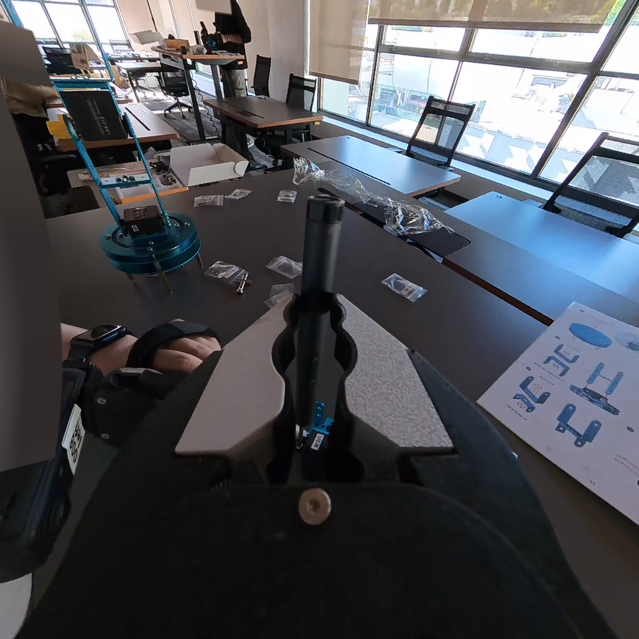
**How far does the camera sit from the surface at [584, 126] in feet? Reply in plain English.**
7.7 ft or so.

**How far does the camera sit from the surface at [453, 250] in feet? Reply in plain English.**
1.7 ft or so.

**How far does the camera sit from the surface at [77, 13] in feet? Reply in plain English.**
14.1 ft or so.

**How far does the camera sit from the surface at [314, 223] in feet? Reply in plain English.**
0.4 ft or so.

